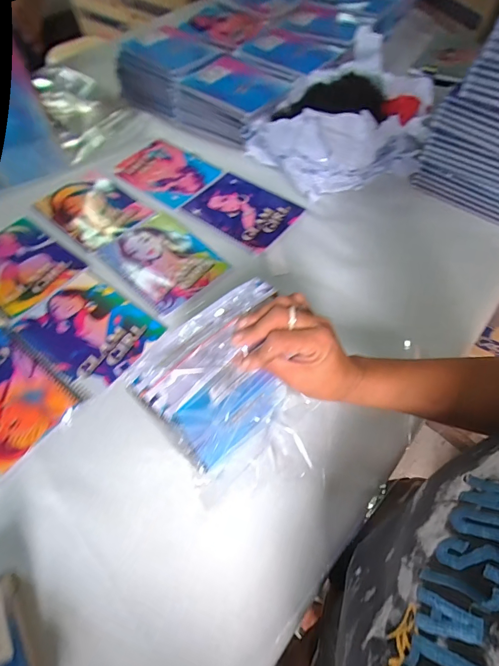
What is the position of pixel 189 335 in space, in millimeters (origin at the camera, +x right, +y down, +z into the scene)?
(-54, 2, 323)

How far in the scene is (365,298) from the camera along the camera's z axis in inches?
23.43

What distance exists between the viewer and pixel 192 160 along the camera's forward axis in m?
0.781

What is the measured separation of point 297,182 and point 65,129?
0.599 metres

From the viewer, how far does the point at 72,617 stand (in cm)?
37.5

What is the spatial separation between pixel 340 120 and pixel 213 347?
491mm

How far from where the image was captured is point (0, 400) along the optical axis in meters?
0.493

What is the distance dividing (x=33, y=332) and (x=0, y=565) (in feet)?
0.993

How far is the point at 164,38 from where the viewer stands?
3.065ft

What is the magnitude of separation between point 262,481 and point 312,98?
0.747 metres

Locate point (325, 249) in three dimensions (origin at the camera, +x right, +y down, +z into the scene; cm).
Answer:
(13.5, -14.9, 64.2)

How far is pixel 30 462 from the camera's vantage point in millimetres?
450

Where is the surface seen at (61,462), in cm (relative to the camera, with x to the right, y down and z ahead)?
(-23.5, 16.2, 45.1)

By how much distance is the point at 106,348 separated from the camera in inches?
21.13

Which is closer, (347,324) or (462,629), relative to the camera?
(462,629)

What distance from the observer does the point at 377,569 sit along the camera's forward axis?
278 millimetres

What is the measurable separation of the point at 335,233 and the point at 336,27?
0.510 metres

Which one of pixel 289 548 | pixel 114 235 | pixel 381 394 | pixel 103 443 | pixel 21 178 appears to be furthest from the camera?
pixel 21 178

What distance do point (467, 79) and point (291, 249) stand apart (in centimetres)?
35.7

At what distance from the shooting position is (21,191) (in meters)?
0.735

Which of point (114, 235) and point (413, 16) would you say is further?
point (413, 16)

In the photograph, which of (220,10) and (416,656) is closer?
(416,656)

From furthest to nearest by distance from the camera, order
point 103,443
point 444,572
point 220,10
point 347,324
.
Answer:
point 220,10
point 347,324
point 103,443
point 444,572
